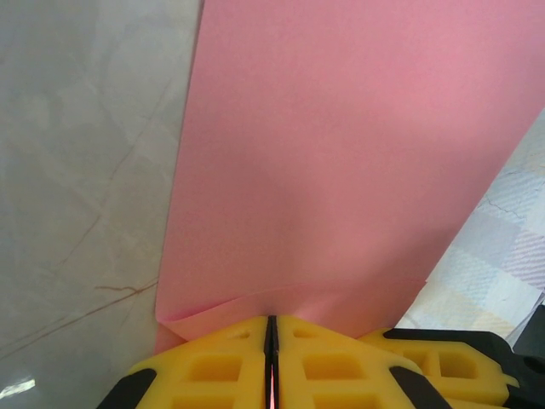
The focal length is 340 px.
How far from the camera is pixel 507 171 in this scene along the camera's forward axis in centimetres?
16.6

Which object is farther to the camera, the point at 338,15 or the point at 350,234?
the point at 350,234

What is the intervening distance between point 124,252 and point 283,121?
1.53 inches

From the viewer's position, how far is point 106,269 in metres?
0.057

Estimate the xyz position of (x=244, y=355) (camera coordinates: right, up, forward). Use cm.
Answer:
(-0.5, -3.0, 6.8)

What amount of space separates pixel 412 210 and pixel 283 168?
61mm

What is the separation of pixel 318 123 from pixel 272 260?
34 millimetres

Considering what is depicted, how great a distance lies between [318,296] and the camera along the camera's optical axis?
0.101m

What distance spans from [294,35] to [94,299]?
5.9 cm

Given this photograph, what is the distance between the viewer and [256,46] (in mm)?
57

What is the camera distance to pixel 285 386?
2.26 inches

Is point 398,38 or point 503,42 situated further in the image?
point 503,42

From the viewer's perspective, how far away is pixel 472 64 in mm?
99

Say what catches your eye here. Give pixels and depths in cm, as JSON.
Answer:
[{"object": "sheet", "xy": [341, 169], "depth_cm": 8.4}, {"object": "narrow folded strip", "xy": [298, 299], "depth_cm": 9.6}]

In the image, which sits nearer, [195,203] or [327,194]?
[195,203]

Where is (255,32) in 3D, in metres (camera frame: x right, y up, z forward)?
(-0.002, 0.029, 0.056)

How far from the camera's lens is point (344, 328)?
0.117m

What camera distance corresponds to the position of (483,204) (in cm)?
16.5
